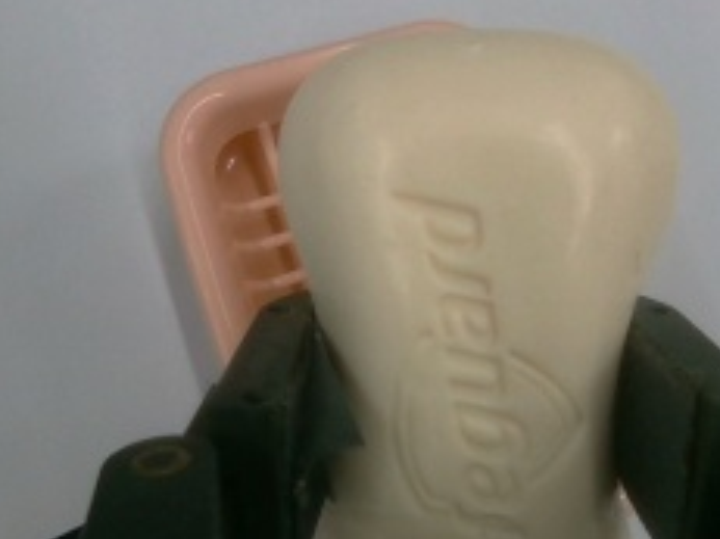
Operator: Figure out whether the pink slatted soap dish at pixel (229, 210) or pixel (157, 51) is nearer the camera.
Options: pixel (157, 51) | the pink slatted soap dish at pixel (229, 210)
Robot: the pink slatted soap dish at pixel (229, 210)
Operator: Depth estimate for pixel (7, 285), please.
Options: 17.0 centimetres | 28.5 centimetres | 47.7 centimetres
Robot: 17.0 centimetres
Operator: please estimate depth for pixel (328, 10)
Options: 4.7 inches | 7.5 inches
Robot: 7.5 inches
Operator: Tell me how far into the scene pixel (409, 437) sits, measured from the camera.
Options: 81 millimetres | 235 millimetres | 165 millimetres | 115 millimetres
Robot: 81 millimetres
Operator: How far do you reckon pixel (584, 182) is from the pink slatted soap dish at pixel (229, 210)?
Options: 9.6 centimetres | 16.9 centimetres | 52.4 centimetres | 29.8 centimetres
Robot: 9.6 centimetres
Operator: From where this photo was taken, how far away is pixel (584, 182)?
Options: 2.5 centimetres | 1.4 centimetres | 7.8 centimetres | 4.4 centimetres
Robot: 7.8 centimetres
